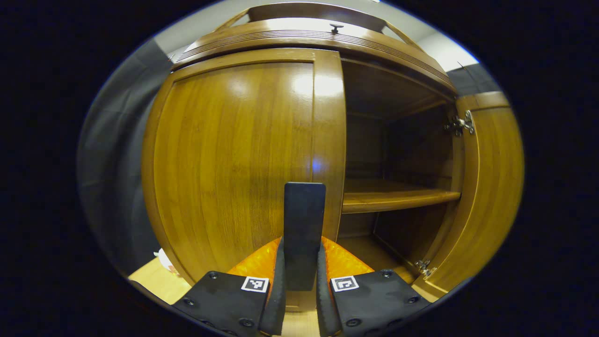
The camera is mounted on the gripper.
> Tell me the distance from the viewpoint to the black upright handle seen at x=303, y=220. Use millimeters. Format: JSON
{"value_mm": 108}
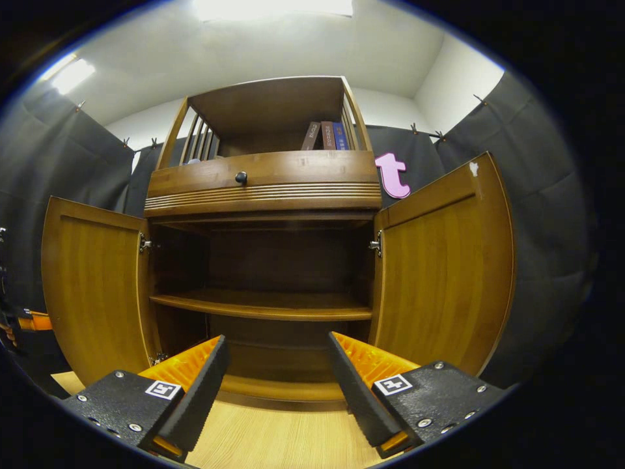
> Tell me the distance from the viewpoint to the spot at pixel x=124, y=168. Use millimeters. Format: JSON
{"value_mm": 843}
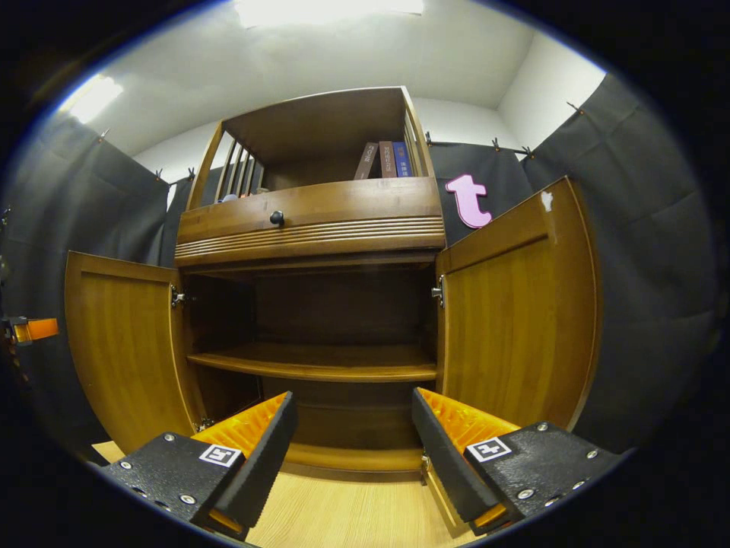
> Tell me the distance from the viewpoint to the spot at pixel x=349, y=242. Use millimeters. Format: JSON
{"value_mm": 393}
